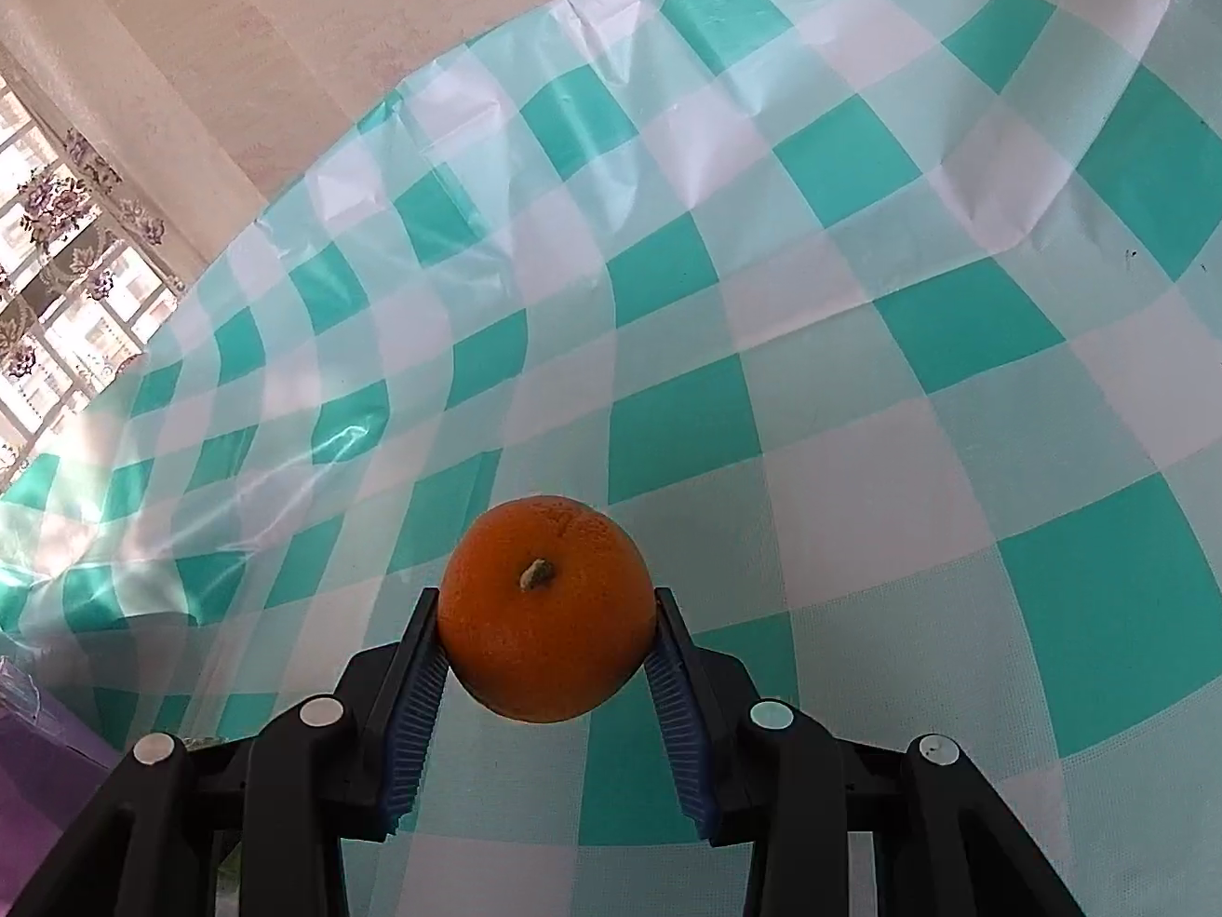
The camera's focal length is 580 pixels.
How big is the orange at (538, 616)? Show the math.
Real size ≈ 4.3 cm
Edges: (475, 698), (612, 522)
Size in the image = √((612 − 475)² + (698 − 522)²) = 223 px
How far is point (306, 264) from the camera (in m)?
0.387
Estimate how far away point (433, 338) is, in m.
0.369
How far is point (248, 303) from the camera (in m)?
0.418
